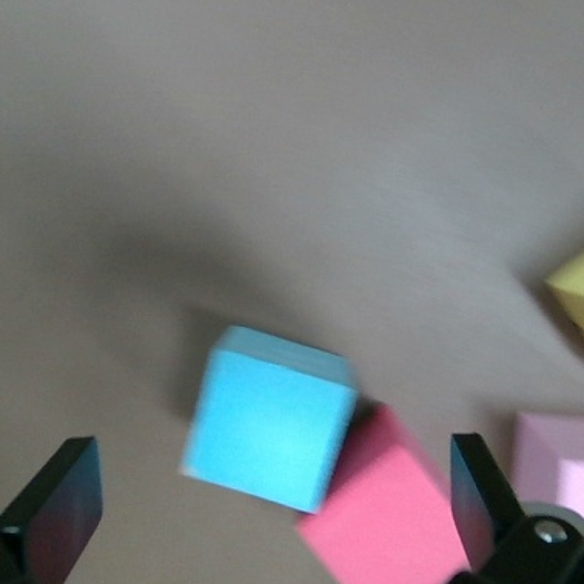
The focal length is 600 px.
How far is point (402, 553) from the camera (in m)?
0.258
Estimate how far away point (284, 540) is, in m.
0.314
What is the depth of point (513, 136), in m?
0.312
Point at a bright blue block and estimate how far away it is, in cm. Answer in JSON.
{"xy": [276, 396], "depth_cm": 25.5}
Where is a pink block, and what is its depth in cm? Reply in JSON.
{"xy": [382, 532], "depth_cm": 25.8}
